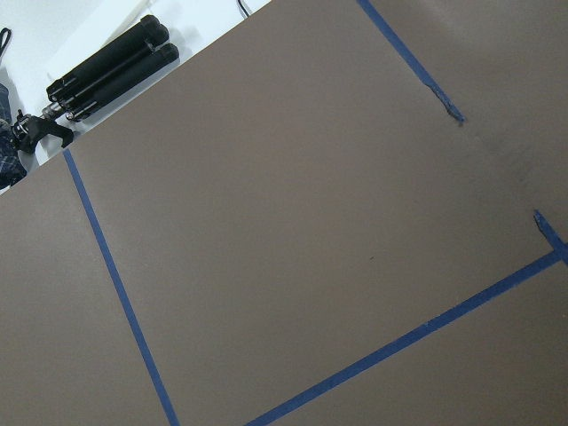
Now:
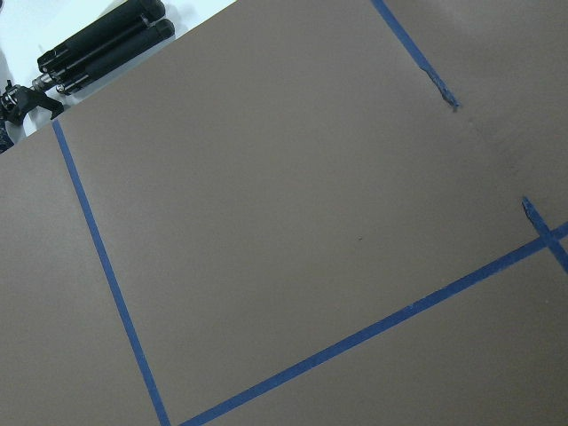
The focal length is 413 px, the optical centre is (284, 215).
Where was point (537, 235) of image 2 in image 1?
[551, 249]
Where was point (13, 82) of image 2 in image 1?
[24, 111]
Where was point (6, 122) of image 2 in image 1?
[19, 151]
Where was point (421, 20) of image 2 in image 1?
[422, 36]
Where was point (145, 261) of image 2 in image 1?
[158, 286]
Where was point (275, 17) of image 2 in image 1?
[277, 39]
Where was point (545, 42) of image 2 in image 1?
[549, 52]
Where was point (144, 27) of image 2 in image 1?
[149, 52]
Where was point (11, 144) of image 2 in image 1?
[25, 172]
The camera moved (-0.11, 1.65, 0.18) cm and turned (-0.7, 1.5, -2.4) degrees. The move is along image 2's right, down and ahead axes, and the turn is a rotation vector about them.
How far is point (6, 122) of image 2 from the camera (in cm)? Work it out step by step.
In image 1: (19, 151)
Lens distortion: small
Corrected for the turn = (19, 151) rotated by (0.7, -1.5, 2.4) degrees = (6, 133)
Shift in y = 133 - 122 = 11 px
Pixels from centre = 133 - 215 = -82 px
Depth = (focal length * move down - pixels from centre * move ahead) / shift = (413 * 1.65 - (-82) * 0.18) / 11 = (681.45 - (-14.76)) / 11 = 696.21 / 11 = 63.3 cm
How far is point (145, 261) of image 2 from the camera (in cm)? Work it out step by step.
In image 1: (158, 286)
Lens distortion: small
Corrected for the turn = (158, 286) rotated by (0.7, -1.5, 2.4) degrees = (144, 276)
Shift in y = 276 - 261 = 15 px
Pixels from centre = 276 - 215 = 61 px
Depth = (focal length * move down - pixels from centre * move ahead) / shift = (413 * 1.65 - 61 * 0.18) / 15 = (681.45 - 10.98) / 15 = 670.47 / 15 = 44.7 cm
